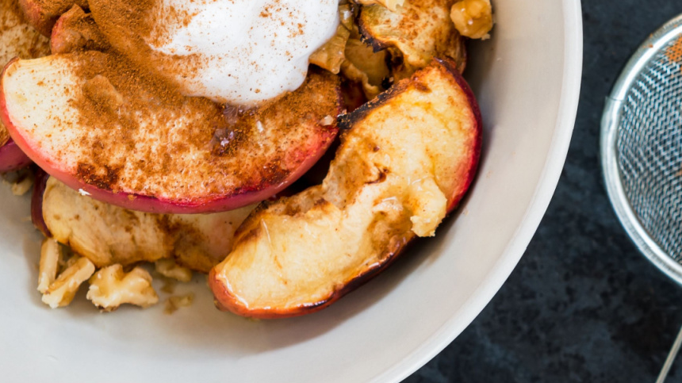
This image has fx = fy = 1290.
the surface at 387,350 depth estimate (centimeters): 27
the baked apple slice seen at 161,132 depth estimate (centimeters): 28
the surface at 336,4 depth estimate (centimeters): 28
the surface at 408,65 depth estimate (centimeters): 28
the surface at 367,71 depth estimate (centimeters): 29
